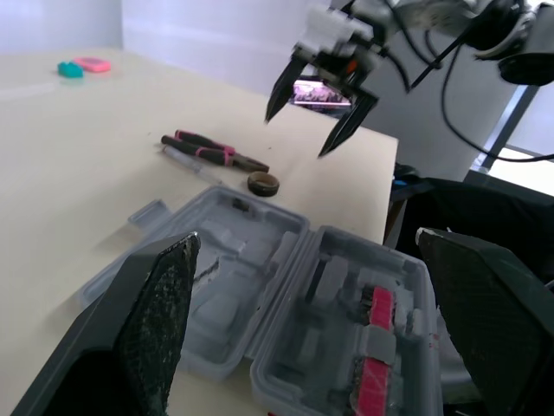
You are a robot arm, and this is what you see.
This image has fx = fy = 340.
the pliers located at (x=208, y=149) depth (from camera) (inches) = 17.5
3D dist the point at (x=69, y=331) to the pliers located at (x=208, y=149) (inches) = 15.9
Distance (the point at (x=399, y=348), the point at (x=293, y=202)) (inches) = 8.0
the point at (x=411, y=313) vs the point at (x=293, y=202) farther = point at (x=293, y=202)
camera depth of the point at (x=328, y=259) (inches) = 12.1
the point at (x=69, y=331) camera distance (inches) = 2.3
farther from camera (the point at (x=399, y=348) vs the point at (x=345, y=37)) = point at (x=345, y=37)
